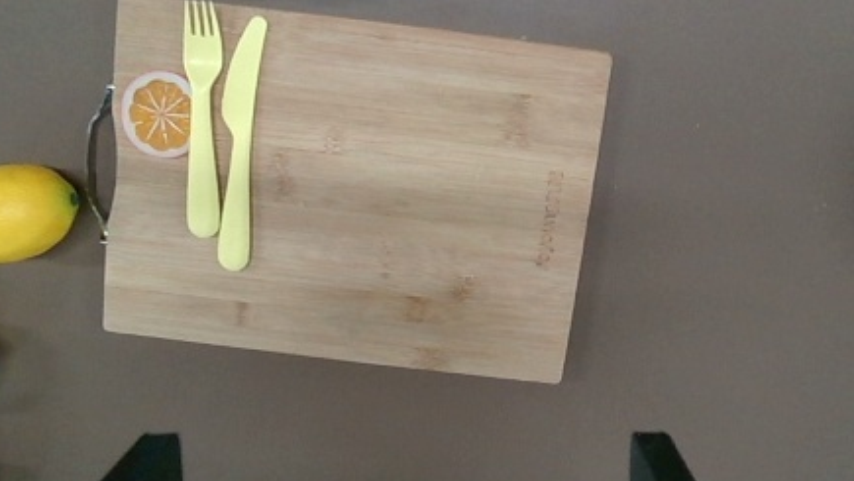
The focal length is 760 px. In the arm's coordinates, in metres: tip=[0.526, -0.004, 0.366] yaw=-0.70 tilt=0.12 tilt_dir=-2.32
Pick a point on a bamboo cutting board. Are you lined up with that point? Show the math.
Bamboo cutting board: pixel (425, 158)
Spot straight below the gripper: (443, 146)
Offset right in the image ≈ -0.012 m
Offset up in the image ≈ -0.007 m
Image right, in the arm's axes = (cos(yaw), sin(yaw)) = (cos(-0.70), sin(-0.70)) = (0.765, -0.644)
Image up, in the arm's axes = (-sin(yaw), cos(yaw)) = (0.644, 0.765)
Move = offset right × image right + offset up × image up = -0.012 × (0.765, -0.644) + (-0.007) × (0.644, 0.765) = (-0.014, 0.002) m
Target = tip + move = (0.526, -0.004) + (-0.014, 0.002) = (0.512, -0.002) m
Length of the move = √((-0.014)² + 0.002²) = 0.014 m
Lined up (within 0.02 m)? 0.014 < 0.02, so yes
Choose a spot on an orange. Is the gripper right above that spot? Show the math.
Orange: pixel (156, 112)
Spot straight below the gripper: (443, 146)
Offset right in the image ≈ -0.191 m
Offset up in the image ≈ 0.027 m
Image right, in the arm's axes = (cos(yaw), sin(yaw)) = (cos(-0.70), sin(-0.70)) = (0.765, -0.644)
Image up, in the arm's axes = (-sin(yaw), cos(yaw)) = (0.644, 0.765)
Move = offset right × image right + offset up × image up = -0.191 × (0.765, -0.644) + 0.027 × (0.644, 0.765) = (-0.129, 0.144) m
Target = tip + move = (0.526, -0.004) + (-0.129, 0.144) = (0.397, 0.140) m
Length of the move = √((-0.129)² + 0.144²) = 0.193 m
Lined up (within 0.02 m)? 0.193 ≥ 0.02, so no
